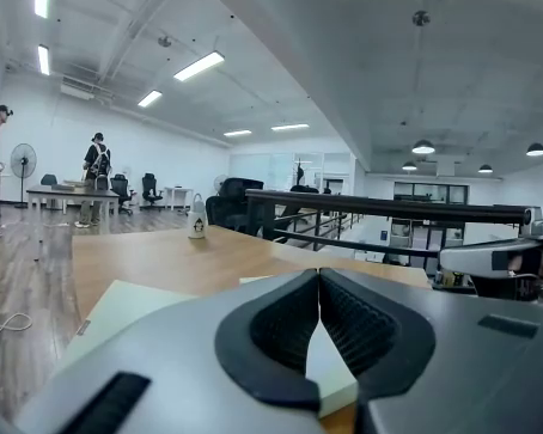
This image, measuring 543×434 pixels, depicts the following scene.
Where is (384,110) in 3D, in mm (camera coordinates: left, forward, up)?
(-2690, 3332, 2561)

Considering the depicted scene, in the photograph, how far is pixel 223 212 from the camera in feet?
4.366

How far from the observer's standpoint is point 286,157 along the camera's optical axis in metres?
5.698

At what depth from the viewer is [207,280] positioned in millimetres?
529

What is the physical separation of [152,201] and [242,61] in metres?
4.726

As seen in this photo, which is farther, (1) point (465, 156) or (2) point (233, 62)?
(1) point (465, 156)

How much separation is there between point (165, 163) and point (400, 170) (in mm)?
7609

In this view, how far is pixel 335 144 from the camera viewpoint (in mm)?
4994

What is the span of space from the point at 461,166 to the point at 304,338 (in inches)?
296.80

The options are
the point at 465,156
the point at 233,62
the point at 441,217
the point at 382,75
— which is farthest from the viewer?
the point at 465,156

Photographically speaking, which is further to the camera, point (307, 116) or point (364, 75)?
point (307, 116)

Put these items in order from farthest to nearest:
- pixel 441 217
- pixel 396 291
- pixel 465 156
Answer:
pixel 465 156 → pixel 441 217 → pixel 396 291

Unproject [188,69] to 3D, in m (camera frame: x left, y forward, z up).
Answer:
(1.477, 2.309, 2.263)

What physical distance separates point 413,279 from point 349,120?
3100 millimetres

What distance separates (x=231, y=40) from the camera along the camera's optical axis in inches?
89.74

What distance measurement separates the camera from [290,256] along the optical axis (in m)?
0.772

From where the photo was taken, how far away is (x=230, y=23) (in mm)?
1898

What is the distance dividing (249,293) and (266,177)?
596.8 cm

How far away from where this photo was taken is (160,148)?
5.216 m

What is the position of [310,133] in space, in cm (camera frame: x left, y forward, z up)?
(-120.8, 538.1, 272.8)

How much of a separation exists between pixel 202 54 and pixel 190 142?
3.603 meters

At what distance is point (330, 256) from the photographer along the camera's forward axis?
0.774 m

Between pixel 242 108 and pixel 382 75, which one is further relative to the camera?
pixel 242 108
